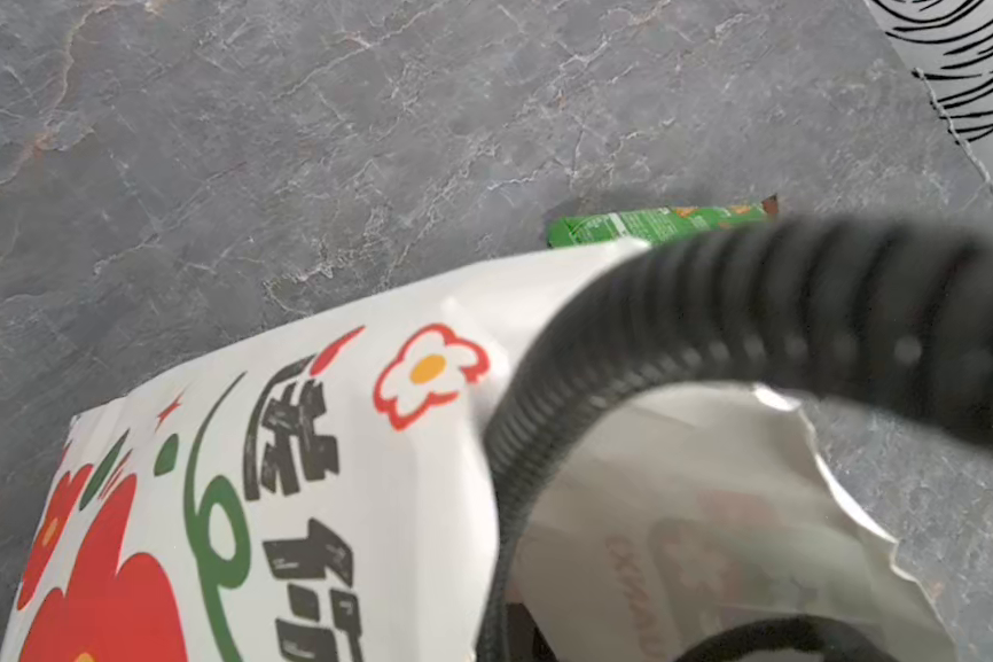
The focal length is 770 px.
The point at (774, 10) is 0.000m above the table.
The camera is 0.364m above the table.
